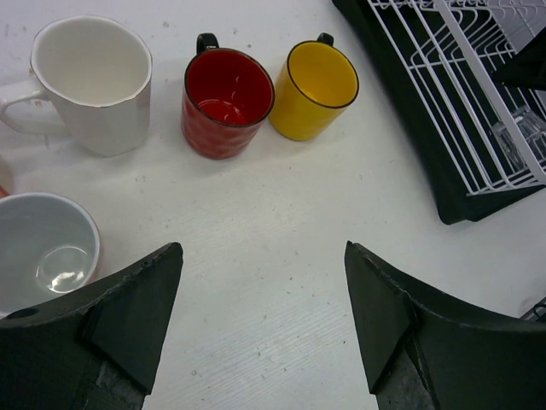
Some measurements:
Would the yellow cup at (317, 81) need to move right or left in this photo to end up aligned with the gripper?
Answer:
left
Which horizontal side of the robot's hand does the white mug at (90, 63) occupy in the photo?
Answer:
left
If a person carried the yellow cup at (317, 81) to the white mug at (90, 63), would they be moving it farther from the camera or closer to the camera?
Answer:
closer
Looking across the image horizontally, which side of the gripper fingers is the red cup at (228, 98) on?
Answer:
left
